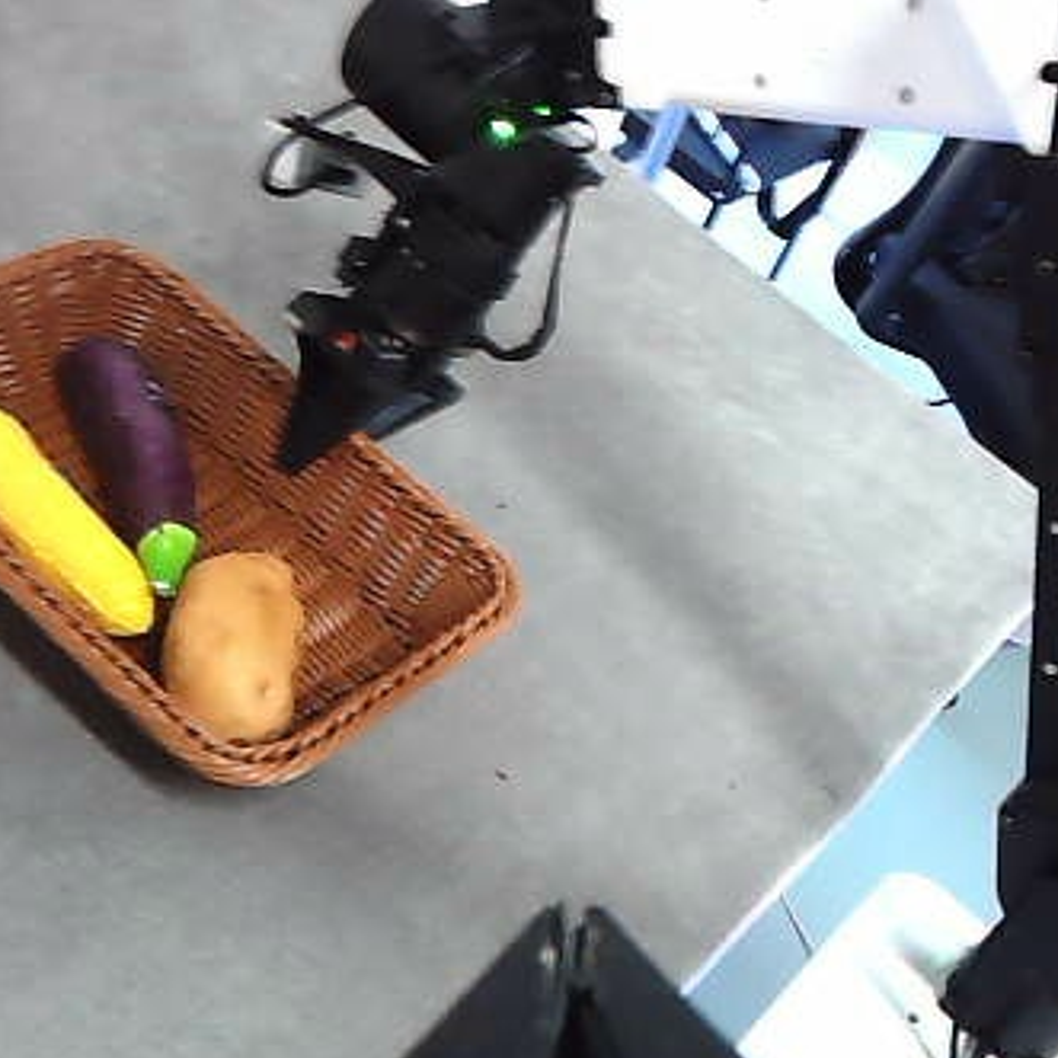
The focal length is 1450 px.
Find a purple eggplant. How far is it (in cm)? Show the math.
Position in the image: (123, 420)
Opposite edges: (101, 477), (184, 444)
Apparent size = sqrt((184 - 101)^2 + (477 - 444)^2) = 89 px
True size ≈ 4.1 cm
Distance = focal length * true size / apparent size = 1450 * 4.1 / 89 = 66.8 cm
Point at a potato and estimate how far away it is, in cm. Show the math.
Position in the image: (231, 644)
Opposite edges: (164, 637), (298, 651)
Apparent size = sqrt((298 - 164)^2 + (651 - 637)^2) = 135 px
True size ≈ 5.6 cm
Distance = focal length * true size / apparent size = 1450 * 5.6 / 135 = 60.1 cm
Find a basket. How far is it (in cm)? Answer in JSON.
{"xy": [407, 589], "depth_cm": 69.4}
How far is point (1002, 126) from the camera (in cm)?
45.5
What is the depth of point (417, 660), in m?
0.621
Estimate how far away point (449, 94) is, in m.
0.564
